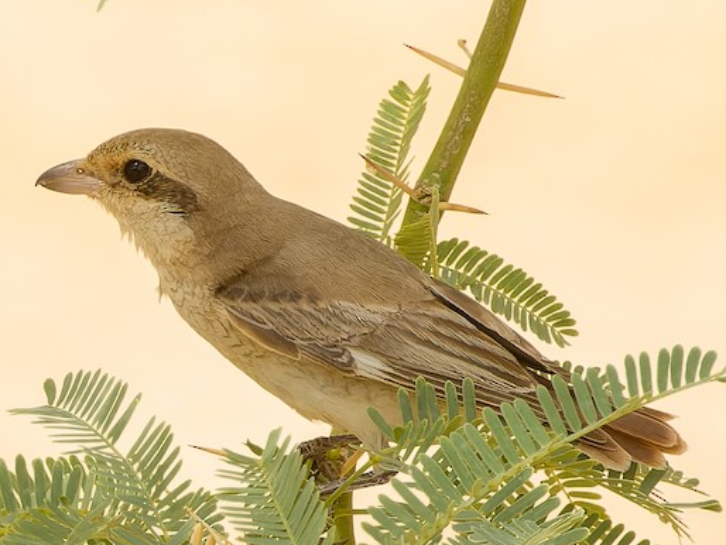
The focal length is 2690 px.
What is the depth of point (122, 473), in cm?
47.3
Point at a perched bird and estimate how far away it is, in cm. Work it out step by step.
Position in the image: (312, 292)
Opposite edges: (58, 165), (658, 465)
Span in pixels = √((658 − 58)² + (465 − 165)²) = 671 px
Actual span ≈ 15.8 cm
Depth = focal length × actual span ÷ span in pixels = 2690 × 15.8 ÷ 671 = 63.3 cm
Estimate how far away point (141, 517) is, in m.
0.468
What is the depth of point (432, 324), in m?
0.612
